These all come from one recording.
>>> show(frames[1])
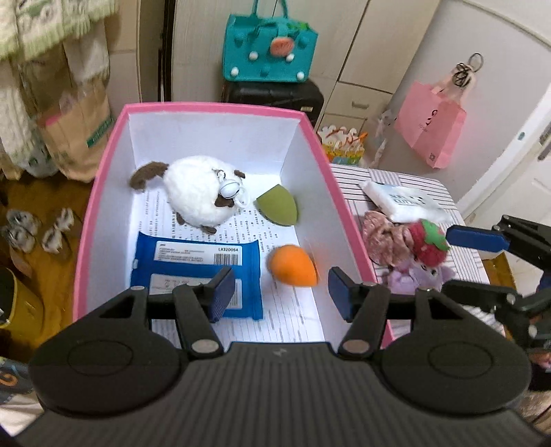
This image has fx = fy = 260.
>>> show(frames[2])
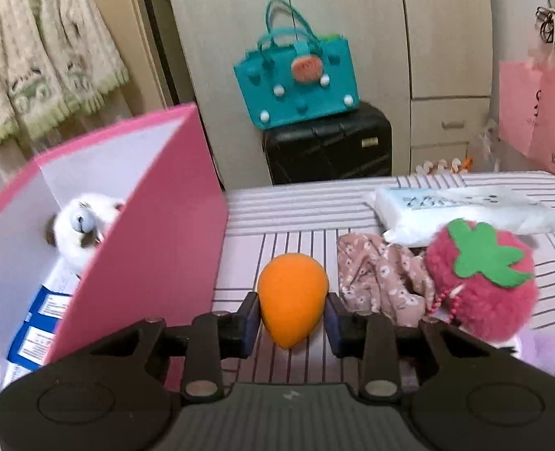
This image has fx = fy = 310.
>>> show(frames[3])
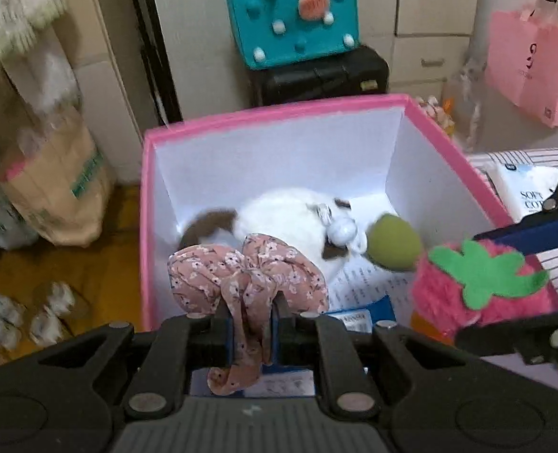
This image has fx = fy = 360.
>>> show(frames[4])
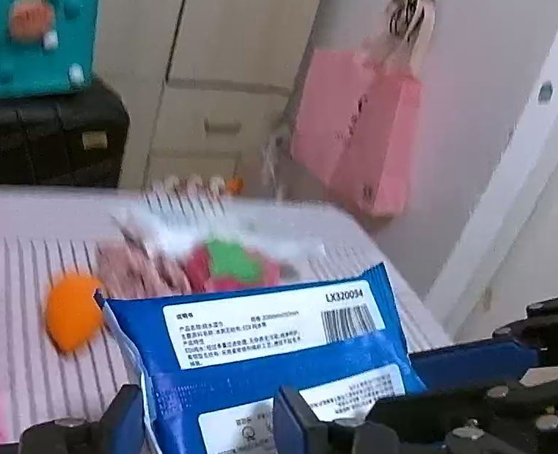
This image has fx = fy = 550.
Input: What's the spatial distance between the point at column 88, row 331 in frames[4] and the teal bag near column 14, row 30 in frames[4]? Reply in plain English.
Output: Taking depth into account, the point at column 88, row 331 in frames[4] and the teal bag near column 14, row 30 in frames[4] are 68.9 centimetres apart.
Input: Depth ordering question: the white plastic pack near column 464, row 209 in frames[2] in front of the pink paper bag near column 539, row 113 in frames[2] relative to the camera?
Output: Yes
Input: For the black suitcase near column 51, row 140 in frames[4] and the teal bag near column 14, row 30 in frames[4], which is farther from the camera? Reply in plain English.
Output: For the black suitcase near column 51, row 140 in frames[4] versus the teal bag near column 14, row 30 in frames[4], the deeper object is the black suitcase.
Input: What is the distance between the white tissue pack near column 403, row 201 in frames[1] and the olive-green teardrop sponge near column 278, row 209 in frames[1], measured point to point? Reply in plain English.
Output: A straight line from the white tissue pack near column 403, row 201 in frames[1] to the olive-green teardrop sponge near column 278, row 209 in frames[1] would be 18.8 centimetres long.
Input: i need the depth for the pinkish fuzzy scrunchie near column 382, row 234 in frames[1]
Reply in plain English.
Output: The z-distance from the camera to the pinkish fuzzy scrunchie near column 382, row 234 in frames[1] is 31.4 centimetres.
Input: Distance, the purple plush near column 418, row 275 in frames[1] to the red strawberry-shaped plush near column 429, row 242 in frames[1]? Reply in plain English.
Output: In the real scene, the purple plush near column 418, row 275 in frames[1] and the red strawberry-shaped plush near column 429, row 242 in frames[1] are separated by 4.4 centimetres, point to point.
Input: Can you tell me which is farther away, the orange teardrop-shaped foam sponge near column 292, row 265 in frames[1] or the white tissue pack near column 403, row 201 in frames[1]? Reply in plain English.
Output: Out of the orange teardrop-shaped foam sponge near column 292, row 265 in frames[1] and the white tissue pack near column 403, row 201 in frames[1], the one further from the camera is the white tissue pack.
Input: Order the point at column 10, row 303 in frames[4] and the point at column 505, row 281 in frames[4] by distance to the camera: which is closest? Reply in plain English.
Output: Of the point at column 10, row 303 in frames[4] and the point at column 505, row 281 in frames[4], the camera is closer to the point at column 10, row 303 in frames[4].
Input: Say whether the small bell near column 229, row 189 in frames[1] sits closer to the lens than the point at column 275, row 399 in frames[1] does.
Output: No
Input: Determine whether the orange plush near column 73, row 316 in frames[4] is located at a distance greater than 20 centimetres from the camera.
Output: Yes
